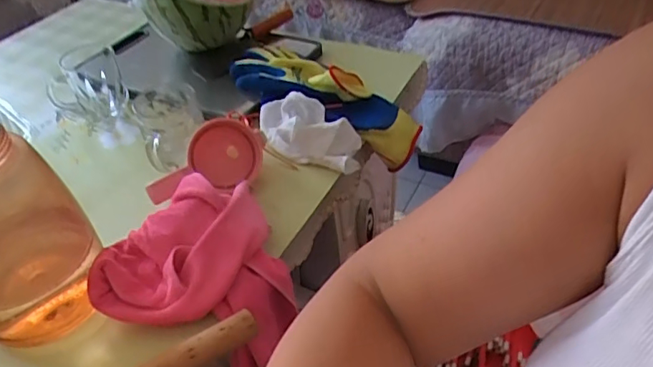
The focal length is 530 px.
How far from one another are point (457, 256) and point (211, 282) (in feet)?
0.87

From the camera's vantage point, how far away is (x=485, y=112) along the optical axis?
3.906 feet

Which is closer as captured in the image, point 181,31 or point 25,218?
point 25,218

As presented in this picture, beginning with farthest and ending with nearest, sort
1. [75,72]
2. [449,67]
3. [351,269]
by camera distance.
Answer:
[449,67] > [75,72] > [351,269]

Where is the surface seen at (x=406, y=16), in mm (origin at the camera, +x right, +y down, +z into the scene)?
(198, -413, 1308)

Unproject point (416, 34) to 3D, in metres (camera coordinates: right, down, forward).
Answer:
(0.210, -0.348, 1.236)

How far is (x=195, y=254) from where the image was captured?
48.4 cm

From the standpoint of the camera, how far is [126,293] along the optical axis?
1.602 ft

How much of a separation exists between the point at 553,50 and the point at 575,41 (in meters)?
0.04

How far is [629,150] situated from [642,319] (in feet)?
0.25

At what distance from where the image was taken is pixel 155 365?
1.419 feet

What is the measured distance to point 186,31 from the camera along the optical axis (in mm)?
788

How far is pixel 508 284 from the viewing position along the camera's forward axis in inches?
11.84

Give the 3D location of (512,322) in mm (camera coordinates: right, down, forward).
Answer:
(113, 84, 322)

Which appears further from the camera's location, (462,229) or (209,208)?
(209,208)

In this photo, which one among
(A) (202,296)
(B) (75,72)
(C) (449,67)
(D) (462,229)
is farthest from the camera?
(C) (449,67)

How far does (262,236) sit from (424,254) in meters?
0.26

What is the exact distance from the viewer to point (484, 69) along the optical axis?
1.13 meters

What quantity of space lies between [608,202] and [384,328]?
143mm

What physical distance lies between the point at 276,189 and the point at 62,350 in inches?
10.88

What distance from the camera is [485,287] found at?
30.5 cm

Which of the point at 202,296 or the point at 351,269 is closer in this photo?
the point at 351,269

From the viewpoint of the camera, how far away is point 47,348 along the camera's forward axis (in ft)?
1.61
